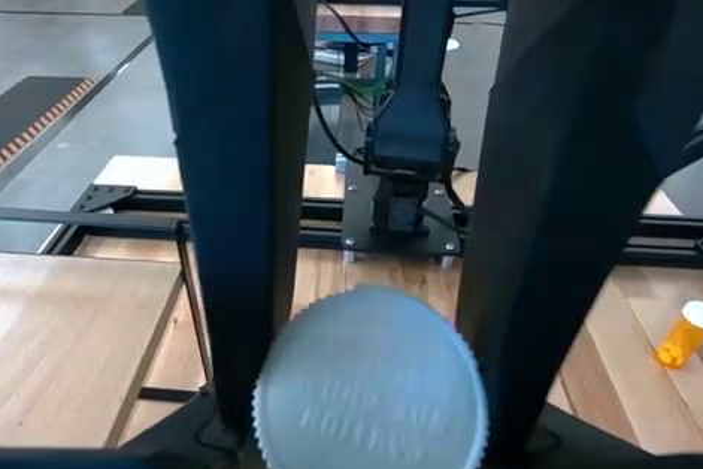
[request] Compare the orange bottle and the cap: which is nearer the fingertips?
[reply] The cap is closer.
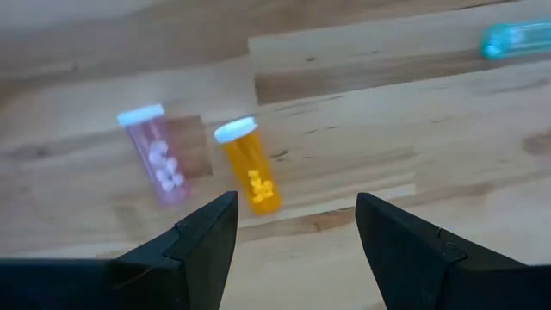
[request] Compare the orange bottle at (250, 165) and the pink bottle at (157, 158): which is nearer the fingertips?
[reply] The orange bottle is closer.
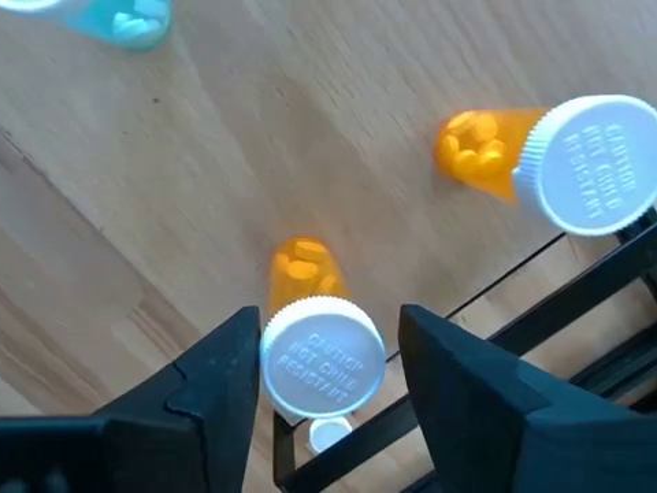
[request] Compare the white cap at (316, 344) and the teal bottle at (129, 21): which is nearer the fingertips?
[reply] The white cap is closer.
